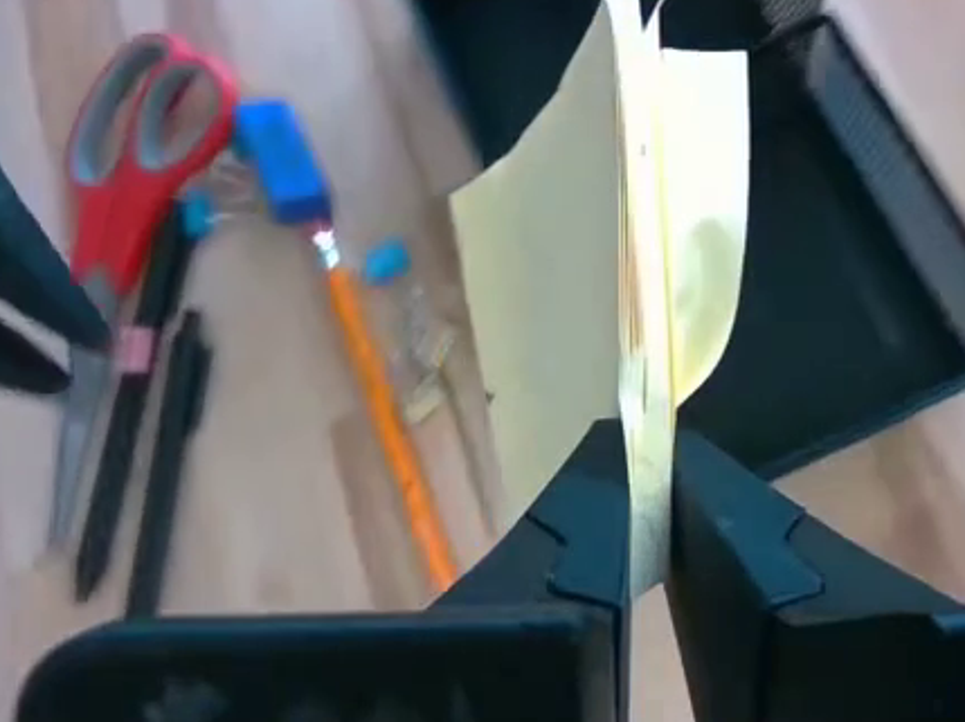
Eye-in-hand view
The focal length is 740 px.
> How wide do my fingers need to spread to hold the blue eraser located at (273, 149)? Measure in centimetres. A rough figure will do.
2 cm
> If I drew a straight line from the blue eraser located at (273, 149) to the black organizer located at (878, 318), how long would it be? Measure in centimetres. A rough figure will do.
21 cm
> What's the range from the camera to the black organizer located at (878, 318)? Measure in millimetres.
223 mm
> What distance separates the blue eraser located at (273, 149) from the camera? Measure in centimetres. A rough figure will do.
26 cm
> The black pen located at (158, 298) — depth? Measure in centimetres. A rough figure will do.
27 cm
